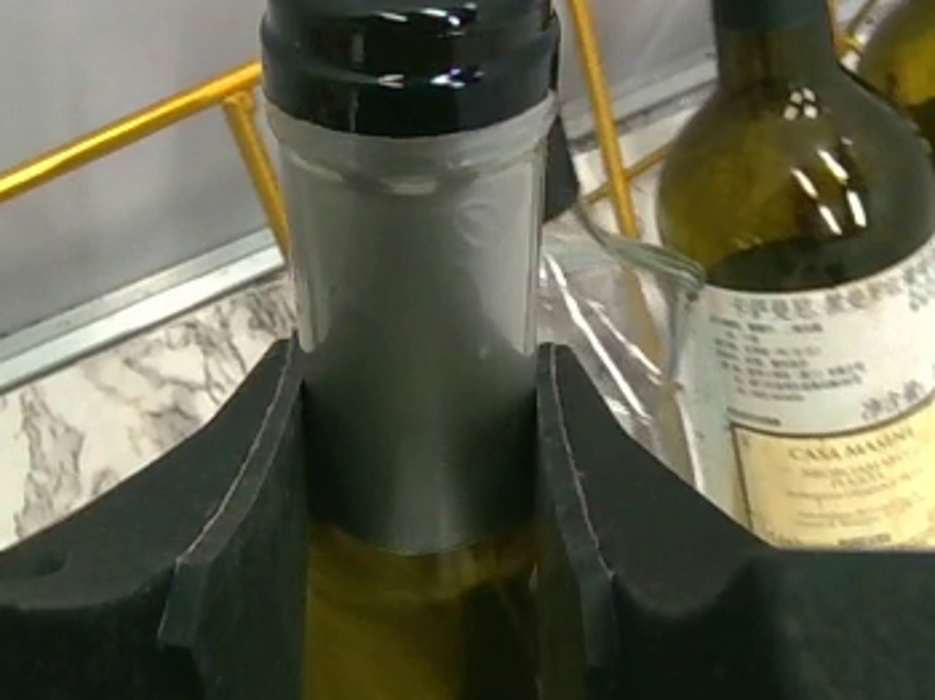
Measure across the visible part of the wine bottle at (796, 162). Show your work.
Physical span ≈ 6.5 cm
Edge pixels: (658, 187), (918, 141)
Span in pixels = sqrt((918 - 658)^2 + (187 - 141)^2) = 264 px
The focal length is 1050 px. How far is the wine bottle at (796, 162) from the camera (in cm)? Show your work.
Depth = focal length * physical span / span in pixels = 1050 * 6.5 / 264 = 25.9 cm
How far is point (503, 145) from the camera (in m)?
0.101
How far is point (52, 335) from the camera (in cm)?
38.7
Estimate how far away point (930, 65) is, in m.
0.299
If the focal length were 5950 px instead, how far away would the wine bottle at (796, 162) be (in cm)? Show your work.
Depth = focal length * physical span / span in pixels = 5950 * 6.5 / 264 = 146.5 cm
